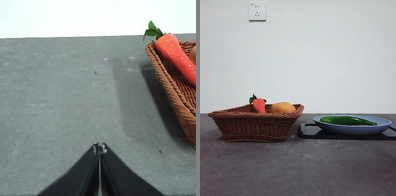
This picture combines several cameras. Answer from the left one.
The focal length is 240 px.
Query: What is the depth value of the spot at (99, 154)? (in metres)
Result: 0.113 m
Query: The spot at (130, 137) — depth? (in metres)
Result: 0.328 m
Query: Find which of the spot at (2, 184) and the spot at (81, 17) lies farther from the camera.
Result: The spot at (81, 17)
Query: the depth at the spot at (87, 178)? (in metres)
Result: 0.090 m
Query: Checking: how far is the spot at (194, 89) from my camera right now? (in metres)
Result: 0.416 m
